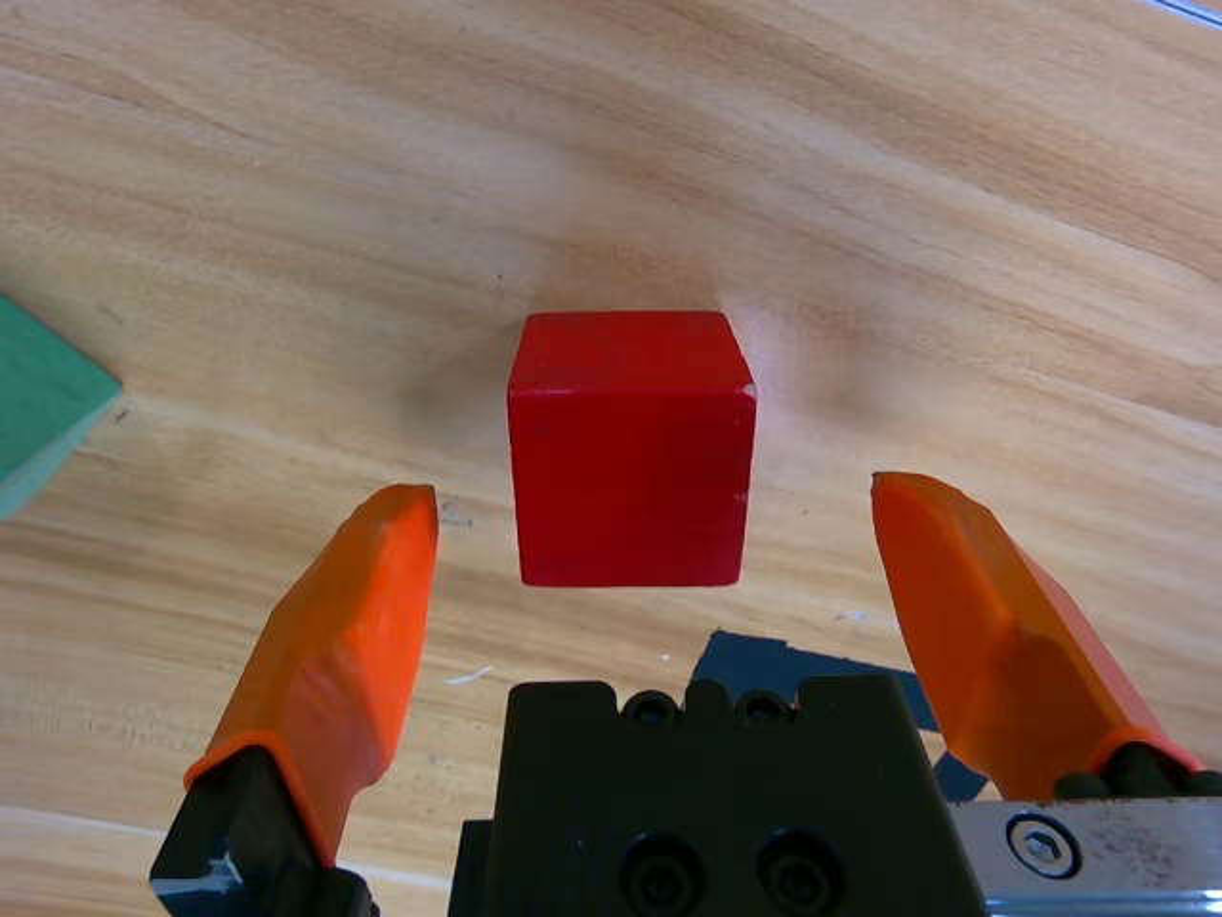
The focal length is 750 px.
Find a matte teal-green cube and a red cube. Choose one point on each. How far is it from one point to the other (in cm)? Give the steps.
Matte teal-green cube: pixel (58, 392), depth ≈ 14.6 cm
Red cube: pixel (631, 402), depth ≈ 11.9 cm
Gap in the image plane ≈ 11.1 cm
Depth gap = 14.6 - 11.9 = 2.7 cm
Distance = √(gap in the image plane² + depth gap²) = √(11.1² + 2.7²) = 11.4 cm
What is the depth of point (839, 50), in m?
0.130
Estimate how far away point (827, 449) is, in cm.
17.0
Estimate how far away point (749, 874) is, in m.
0.061
